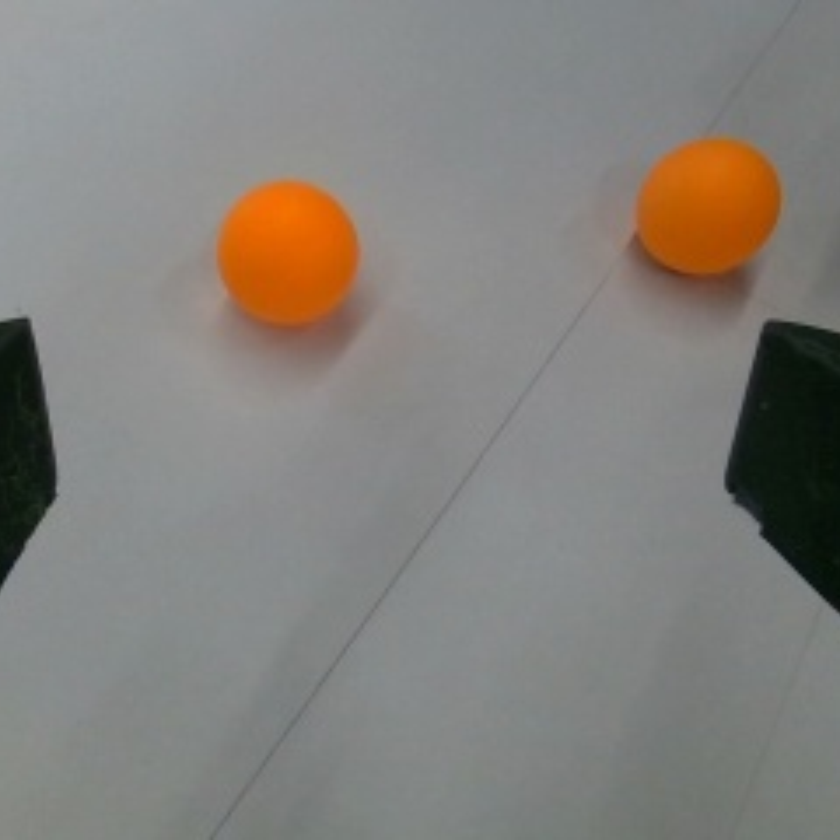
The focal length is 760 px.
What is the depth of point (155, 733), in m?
0.170
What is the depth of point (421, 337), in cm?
22.9
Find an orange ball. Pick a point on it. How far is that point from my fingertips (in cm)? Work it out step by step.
Where the fingertips would meet: pixel (376, 387), depth ≈ 10.8 cm
Orange ball: pixel (712, 187), depth ≈ 21.6 cm
Ahead = object depth − fingertip depth = 21.6 − 10.8 = 10.8 cm
Right of the fingertips ≈ 10.1 cm
Down from the fingertips ≈ -6.2 cm
Straight-line distance = √(ahead² + right² + down²) = √(10.8² + 10.1² + (-6.2)²) = 16.0 cm
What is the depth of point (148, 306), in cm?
22.9
